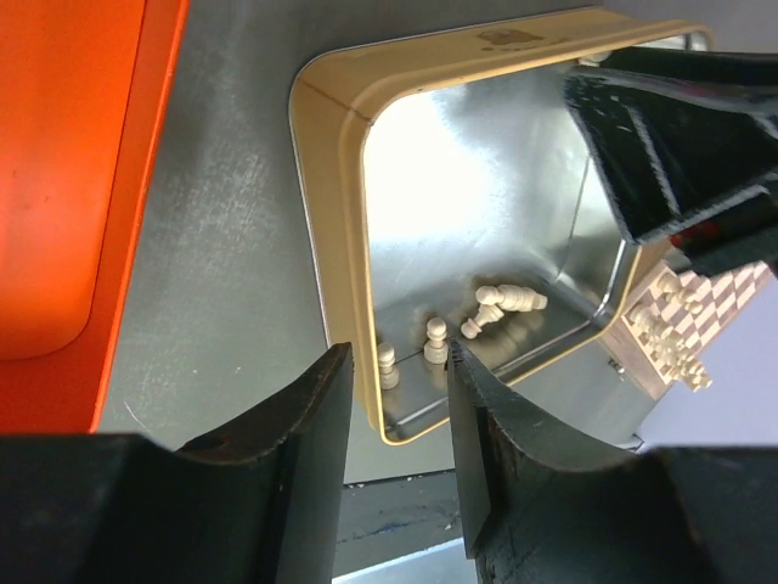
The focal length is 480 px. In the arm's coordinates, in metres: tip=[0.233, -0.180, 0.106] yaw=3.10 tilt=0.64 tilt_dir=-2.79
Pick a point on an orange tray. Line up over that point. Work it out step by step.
Orange tray: at (85, 66)
Where the gripper would land: (283, 234)
Error right in the image ≈ -0.052 m
Error up in the image ≈ 0.077 m
Image right, in the arm's axes = (cos(yaw), sin(yaw)) = (cos(3.10), sin(3.10)) = (-0.999, 0.042)
Image up, in the arm's axes = (-sin(yaw), cos(yaw)) = (-0.042, -0.999)
Move = error right * image right + error up * image up = -0.052 * (-0.999, 0.042) + 0.077 * (-0.042, -0.999) = (0.049, -0.079) m
Target = tip + move = (0.233, -0.180) + (0.049, -0.079) = (0.282, -0.259) m
Distance to move = sqrt(0.049^2 + (-0.079)^2) = 0.093 m
Lined up already (within 0.02 m)? 0.093 >= 0.02, so no
